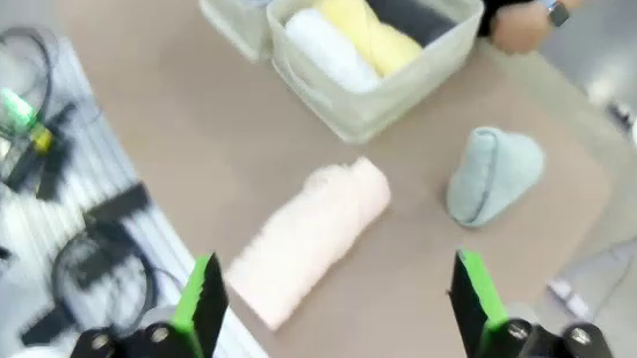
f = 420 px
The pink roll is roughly 3.9 in across.
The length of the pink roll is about 9.5 in.
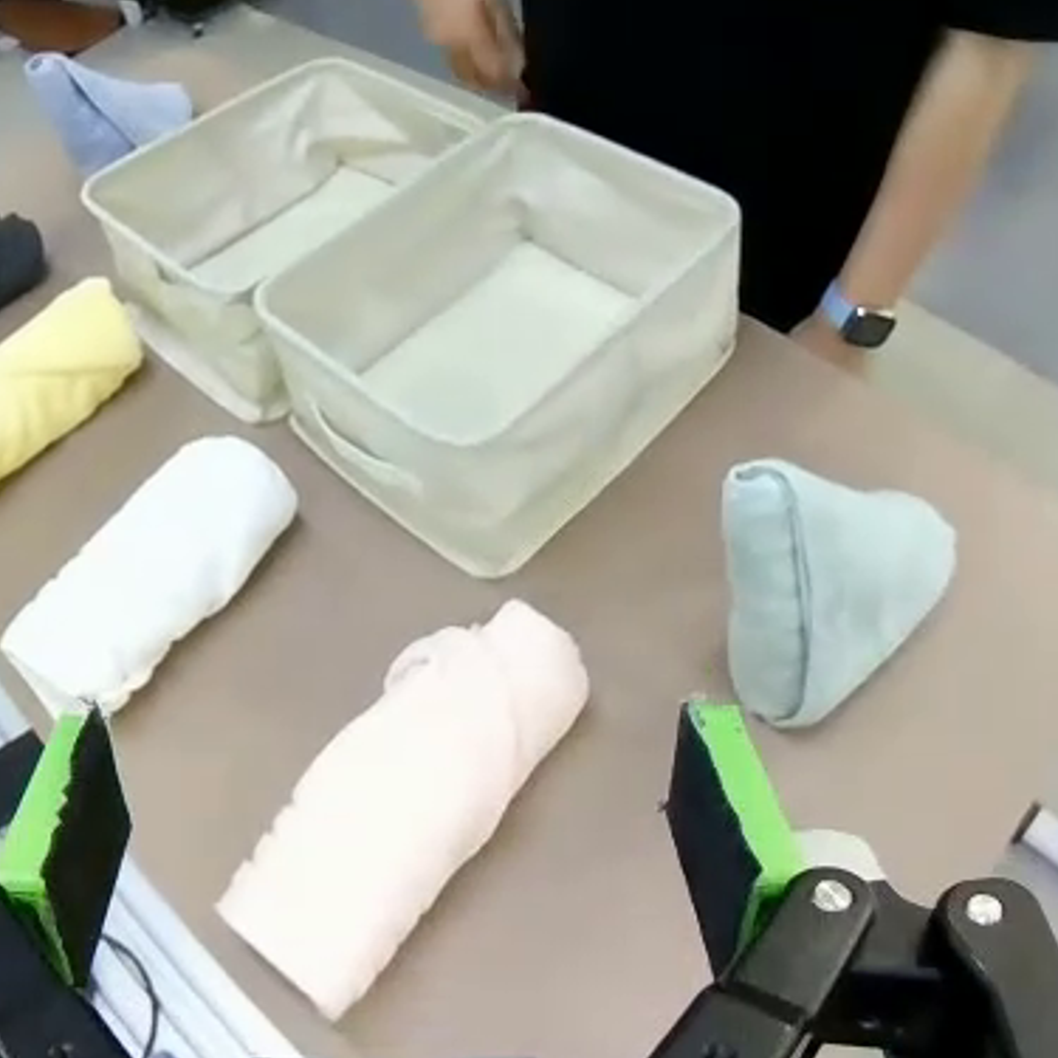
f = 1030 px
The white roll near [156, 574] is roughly 3.5 in across.
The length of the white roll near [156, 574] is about 8.4 in.
